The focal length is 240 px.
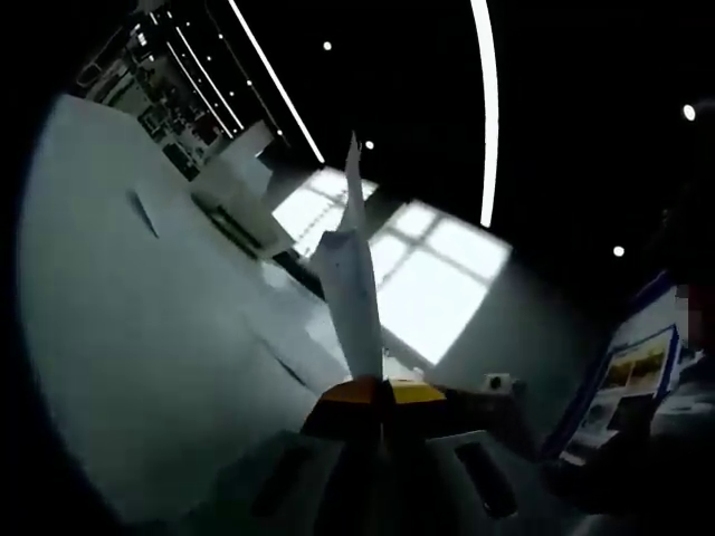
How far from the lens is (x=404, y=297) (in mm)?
2773

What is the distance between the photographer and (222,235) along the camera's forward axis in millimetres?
539

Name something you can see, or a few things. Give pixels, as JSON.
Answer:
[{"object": "white paper sheet", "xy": [355, 279]}]

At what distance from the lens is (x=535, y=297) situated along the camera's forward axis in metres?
2.294

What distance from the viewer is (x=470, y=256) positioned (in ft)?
9.245

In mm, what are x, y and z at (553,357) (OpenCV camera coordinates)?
(1861, 938, 1850)

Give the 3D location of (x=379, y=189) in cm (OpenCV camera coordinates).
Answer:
(2.9, -136.1, 385.8)

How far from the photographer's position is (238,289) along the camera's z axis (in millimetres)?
316

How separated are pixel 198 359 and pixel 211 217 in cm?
64.8

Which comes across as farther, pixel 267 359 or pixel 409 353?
pixel 409 353

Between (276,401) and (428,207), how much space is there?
3516mm

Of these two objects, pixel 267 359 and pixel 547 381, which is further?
pixel 547 381

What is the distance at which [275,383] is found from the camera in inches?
6.96

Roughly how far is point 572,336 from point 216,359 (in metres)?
2.954

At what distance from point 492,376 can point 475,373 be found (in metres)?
2.070

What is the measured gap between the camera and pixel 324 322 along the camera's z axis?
80.2 cm

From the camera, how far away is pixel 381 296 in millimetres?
2859

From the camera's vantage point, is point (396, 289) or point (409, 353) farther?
point (396, 289)
